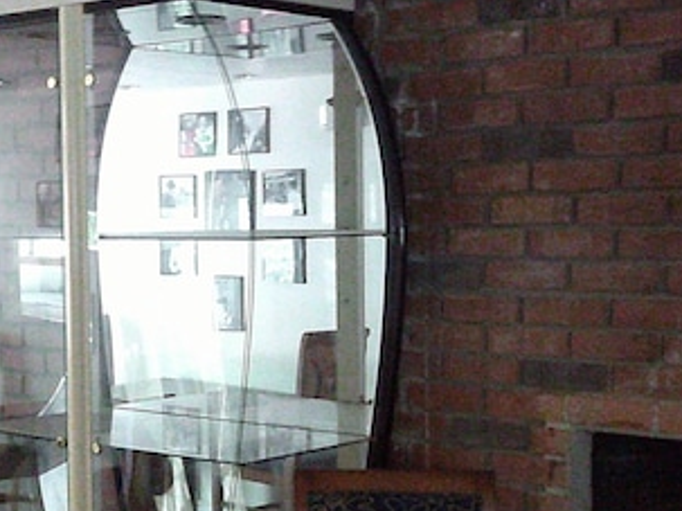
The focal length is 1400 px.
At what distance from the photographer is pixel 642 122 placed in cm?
287

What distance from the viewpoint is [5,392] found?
3273mm

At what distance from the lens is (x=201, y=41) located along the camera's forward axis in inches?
119

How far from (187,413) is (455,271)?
683 millimetres

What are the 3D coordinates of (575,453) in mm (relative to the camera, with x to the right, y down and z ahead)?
(507, 429, 3016)

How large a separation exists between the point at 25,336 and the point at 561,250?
4.01 feet

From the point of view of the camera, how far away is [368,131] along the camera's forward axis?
320cm

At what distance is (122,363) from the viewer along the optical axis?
3.08 meters

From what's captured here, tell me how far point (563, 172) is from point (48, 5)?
115 centimetres

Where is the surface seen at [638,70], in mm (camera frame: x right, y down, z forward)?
(599, -370, 2873)

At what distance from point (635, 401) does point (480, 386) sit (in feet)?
1.26

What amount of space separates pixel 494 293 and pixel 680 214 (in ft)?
1.54

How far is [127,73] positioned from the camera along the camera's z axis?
10.0ft

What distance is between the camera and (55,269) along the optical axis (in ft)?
10.1

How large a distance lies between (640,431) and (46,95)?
1.46 metres

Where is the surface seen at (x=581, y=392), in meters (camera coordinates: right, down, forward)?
(0.51, 0.29, 2.96)

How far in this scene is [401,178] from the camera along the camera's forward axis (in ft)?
10.5

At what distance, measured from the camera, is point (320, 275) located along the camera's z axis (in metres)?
3.19
